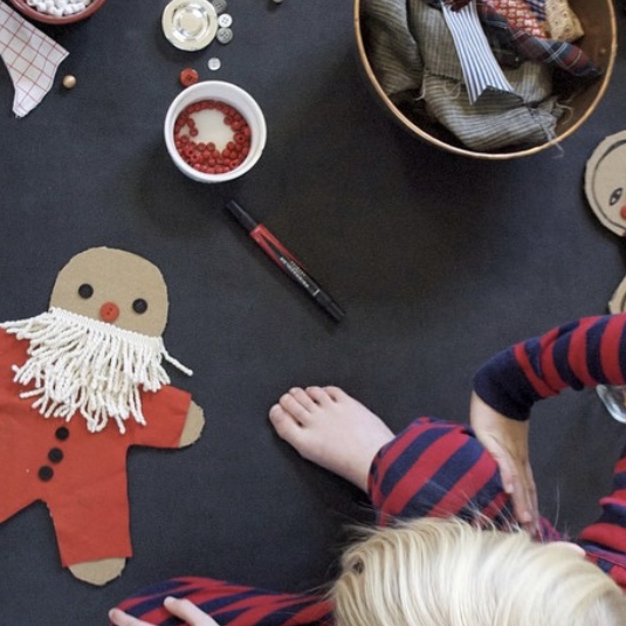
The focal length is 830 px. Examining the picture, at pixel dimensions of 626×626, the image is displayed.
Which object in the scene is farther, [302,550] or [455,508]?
[302,550]

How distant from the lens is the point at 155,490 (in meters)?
1.00

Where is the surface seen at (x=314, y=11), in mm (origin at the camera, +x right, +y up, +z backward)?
(1, 383, -1058)

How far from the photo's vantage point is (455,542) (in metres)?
0.65

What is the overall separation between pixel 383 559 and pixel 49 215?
59 cm

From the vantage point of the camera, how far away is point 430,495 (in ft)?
2.77

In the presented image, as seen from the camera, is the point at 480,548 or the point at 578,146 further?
the point at 578,146

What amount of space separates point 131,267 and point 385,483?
1.31 ft

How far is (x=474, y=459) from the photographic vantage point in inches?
33.8

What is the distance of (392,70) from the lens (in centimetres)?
98

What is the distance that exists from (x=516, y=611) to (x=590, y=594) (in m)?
0.06

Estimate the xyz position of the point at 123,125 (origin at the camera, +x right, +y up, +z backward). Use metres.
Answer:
(-0.23, 0.23, -1.02)

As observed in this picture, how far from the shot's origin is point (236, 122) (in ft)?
3.31

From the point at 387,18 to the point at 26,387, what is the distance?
599 mm

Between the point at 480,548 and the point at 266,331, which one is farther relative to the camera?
the point at 266,331

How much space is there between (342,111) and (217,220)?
0.21 meters

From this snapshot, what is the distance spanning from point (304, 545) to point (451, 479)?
0.25 m

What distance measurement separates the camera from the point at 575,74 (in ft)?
3.18

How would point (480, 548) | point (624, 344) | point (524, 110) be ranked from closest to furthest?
point (480, 548)
point (624, 344)
point (524, 110)

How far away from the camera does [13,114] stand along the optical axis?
39.4 inches

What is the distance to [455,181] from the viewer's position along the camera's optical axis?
3.50ft

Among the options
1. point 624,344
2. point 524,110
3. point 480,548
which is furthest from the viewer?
point 524,110

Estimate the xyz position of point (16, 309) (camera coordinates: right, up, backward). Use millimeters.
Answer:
(-352, 4, -991)
